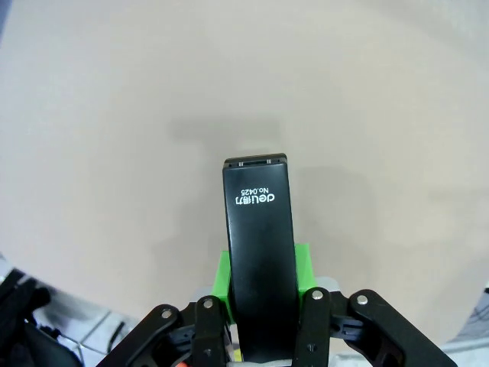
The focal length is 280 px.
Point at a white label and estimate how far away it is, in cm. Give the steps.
Position in the image: (257, 195)
Edges: (235, 197), (274, 194)
Size in the image = √((274 - 235)² + (197 - 194)²) = 39 px
Real size ≈ 1.6 cm
Distance from the camera = focal length · real size / size in the image = 280 · 1.6 / 39 = 11.5 cm
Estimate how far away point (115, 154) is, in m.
0.20
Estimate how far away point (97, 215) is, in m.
0.22
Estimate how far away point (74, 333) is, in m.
1.35
